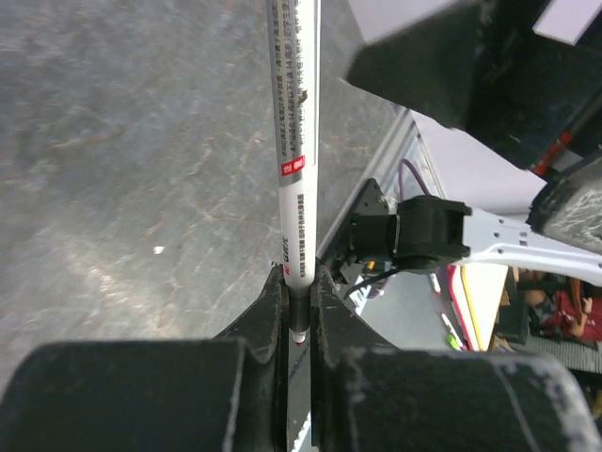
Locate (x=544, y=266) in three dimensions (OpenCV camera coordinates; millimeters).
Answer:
(258, 42, 398)

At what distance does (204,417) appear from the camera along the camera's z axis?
0.03 metres

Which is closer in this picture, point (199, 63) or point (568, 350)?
point (199, 63)

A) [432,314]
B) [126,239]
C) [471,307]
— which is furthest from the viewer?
[471,307]

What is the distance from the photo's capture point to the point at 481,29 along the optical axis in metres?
0.14

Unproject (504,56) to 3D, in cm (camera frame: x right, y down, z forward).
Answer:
(8.5, -7.4, 15.8)

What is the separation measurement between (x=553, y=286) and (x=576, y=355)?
80.5 cm

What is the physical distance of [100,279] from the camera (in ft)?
0.88

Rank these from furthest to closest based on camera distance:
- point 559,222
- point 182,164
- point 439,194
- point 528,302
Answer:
point 528,302 → point 439,194 → point 182,164 → point 559,222

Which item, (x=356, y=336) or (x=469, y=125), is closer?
(x=356, y=336)

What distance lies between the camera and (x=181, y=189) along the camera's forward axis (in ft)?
1.06

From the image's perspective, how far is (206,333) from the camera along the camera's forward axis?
0.34 metres

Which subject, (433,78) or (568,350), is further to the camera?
(568,350)

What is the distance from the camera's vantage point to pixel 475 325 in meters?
0.84

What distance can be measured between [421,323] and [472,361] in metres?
0.69

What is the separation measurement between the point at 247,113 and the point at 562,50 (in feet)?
0.96

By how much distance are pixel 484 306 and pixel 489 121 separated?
0.83 meters

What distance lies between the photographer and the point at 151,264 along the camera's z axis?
299mm

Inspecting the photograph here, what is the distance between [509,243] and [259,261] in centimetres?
27.2

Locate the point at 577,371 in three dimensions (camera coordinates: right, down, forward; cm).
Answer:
(259.4, 138.7, 350.4)

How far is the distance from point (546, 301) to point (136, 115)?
387.1cm

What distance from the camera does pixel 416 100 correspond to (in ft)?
0.50

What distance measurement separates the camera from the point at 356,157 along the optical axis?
54.1 centimetres
